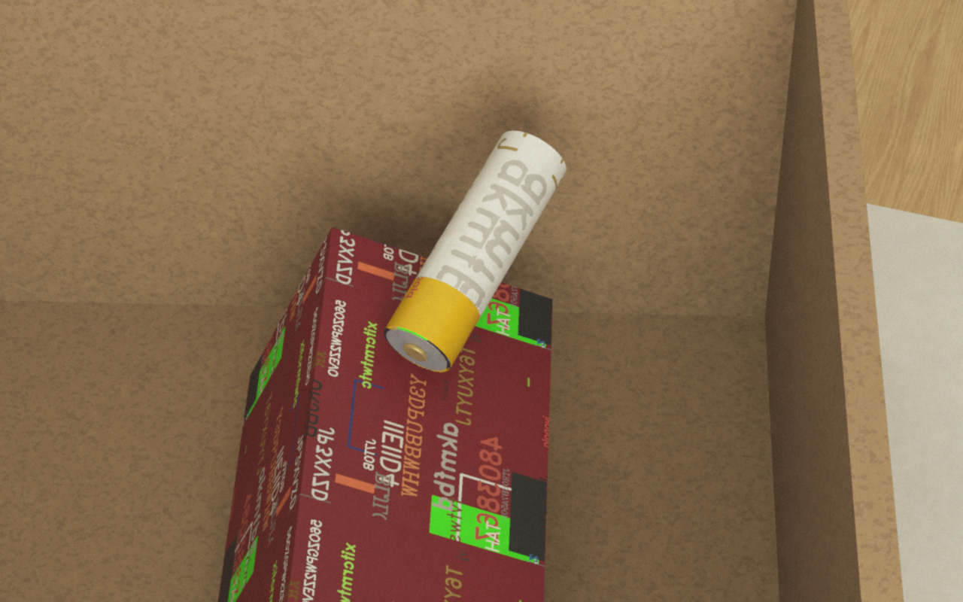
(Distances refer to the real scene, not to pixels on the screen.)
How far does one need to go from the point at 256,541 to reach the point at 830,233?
0.183m

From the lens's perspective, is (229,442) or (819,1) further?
(229,442)

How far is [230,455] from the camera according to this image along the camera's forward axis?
0.770 metres

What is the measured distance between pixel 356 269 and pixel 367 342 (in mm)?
26

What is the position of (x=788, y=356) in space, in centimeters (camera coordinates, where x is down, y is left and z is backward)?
(1.6, -8.9, -71.4)

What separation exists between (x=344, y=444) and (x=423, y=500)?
0.085ft

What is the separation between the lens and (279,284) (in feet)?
2.646

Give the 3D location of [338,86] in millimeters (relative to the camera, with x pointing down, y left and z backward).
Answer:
(-65, 43, -742)

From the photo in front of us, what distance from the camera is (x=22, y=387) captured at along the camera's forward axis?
2.596ft

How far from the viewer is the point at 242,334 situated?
2.643 feet

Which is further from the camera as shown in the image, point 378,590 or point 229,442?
point 229,442

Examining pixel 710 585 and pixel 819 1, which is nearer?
pixel 819 1

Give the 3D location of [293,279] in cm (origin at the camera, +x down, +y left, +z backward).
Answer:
(-0.7, 6.2, -80.4)

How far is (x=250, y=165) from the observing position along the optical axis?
0.768 meters

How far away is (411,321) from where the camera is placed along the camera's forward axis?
0.668 meters

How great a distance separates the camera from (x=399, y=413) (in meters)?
0.671

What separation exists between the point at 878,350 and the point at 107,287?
1.056ft

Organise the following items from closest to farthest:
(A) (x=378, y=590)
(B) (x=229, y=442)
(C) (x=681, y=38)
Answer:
(A) (x=378, y=590), (C) (x=681, y=38), (B) (x=229, y=442)

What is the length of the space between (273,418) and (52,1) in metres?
0.140

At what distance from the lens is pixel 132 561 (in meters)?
0.742

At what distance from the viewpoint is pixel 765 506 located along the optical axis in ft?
2.472

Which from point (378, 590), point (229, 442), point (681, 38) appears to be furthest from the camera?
point (229, 442)

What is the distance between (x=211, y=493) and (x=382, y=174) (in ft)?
0.369
